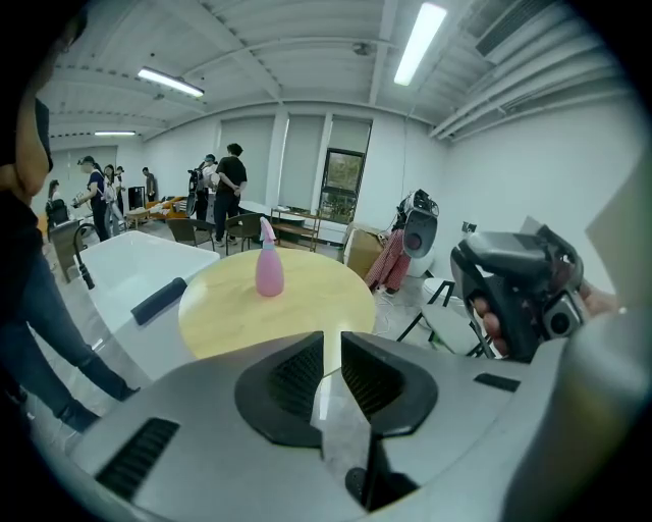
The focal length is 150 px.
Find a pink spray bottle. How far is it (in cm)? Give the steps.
Location: (270, 281)
Edges: (269, 223), (269, 296)
Apparent size = 296 - 223 = 73 px
Real size ≈ 18.8 cm
Depth = focal length * real size / apparent size = 150 * 18.8 / 73 = 38.6 cm
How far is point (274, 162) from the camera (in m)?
2.498
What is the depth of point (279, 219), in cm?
218.7
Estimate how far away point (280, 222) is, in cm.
220.6
